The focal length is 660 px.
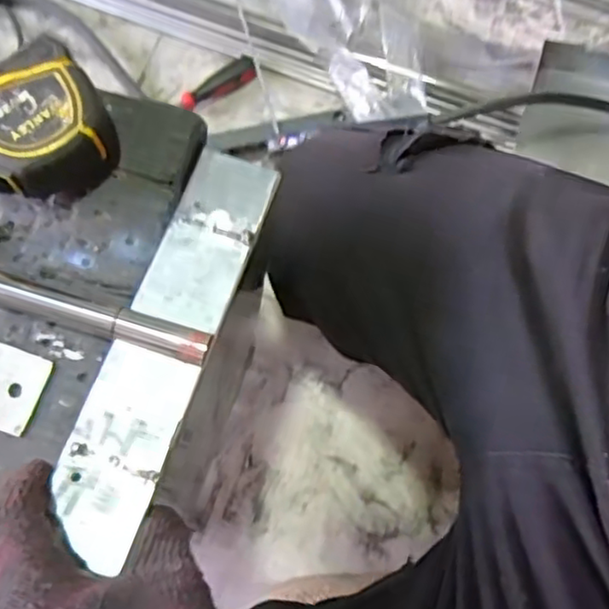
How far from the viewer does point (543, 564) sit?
36.8cm

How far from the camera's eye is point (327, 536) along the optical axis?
720 millimetres

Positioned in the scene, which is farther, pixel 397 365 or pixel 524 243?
pixel 397 365

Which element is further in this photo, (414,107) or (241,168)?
(414,107)

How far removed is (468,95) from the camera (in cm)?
85.3

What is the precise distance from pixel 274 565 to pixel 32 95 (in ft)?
1.772

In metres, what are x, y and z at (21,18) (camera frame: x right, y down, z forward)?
(-0.378, -0.382, 0.879)

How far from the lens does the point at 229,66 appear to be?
2.763ft

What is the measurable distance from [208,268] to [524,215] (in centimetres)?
21.4

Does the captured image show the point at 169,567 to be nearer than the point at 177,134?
Yes

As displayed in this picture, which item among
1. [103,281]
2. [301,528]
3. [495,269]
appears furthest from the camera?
[301,528]

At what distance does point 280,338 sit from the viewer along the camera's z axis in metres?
0.770

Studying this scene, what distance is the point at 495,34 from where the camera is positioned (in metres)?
0.885

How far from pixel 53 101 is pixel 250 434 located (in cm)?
47.1

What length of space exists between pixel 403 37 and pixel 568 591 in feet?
2.280

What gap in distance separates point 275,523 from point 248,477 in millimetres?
57

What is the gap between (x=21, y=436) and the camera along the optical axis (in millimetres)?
353

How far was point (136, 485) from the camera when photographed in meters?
0.326

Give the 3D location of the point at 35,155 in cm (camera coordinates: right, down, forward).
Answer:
(-14.4, -8.0, 35.2)

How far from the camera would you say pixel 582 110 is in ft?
2.710

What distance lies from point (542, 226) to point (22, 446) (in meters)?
0.344

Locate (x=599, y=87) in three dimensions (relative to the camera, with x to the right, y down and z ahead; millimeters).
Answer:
(366, -270, 837)

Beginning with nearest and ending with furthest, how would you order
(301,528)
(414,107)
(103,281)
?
1. (103,281)
2. (301,528)
3. (414,107)
